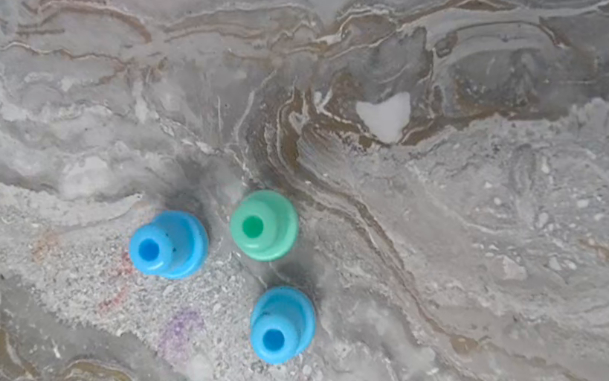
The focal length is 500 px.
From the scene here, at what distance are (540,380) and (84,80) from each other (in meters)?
0.22

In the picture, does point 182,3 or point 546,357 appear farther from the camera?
point 182,3

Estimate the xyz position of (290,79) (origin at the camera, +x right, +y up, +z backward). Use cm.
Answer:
(-0.6, 4.1, -21.1)

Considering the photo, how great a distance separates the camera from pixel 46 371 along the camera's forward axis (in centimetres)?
21.5

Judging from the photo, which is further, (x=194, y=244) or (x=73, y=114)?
(x=73, y=114)

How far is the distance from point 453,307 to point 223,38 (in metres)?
0.14

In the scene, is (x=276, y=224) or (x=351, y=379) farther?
(x=351, y=379)

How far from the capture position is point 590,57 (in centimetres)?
20.0

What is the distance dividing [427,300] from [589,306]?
62mm

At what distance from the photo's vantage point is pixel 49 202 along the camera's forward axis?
21.8 cm

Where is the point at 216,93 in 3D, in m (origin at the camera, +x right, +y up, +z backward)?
(-0.037, 0.036, -0.213)

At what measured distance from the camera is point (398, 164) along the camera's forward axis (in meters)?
0.20

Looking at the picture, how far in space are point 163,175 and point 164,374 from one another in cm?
8.0

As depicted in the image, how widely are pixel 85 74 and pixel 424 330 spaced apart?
174 millimetres

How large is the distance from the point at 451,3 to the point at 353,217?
8.6 centimetres

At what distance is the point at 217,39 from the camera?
21.4 cm

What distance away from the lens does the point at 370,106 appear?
207mm

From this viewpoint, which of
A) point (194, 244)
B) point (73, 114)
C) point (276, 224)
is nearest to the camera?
point (276, 224)

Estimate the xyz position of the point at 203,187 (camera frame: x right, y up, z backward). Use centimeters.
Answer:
(-4.3, 0.0, -21.2)

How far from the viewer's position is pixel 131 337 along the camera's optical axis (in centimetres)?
21.2

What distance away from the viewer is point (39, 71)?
221 millimetres

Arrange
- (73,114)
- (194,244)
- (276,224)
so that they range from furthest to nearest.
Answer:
(73,114) → (194,244) → (276,224)

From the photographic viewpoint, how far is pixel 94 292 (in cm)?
21.4
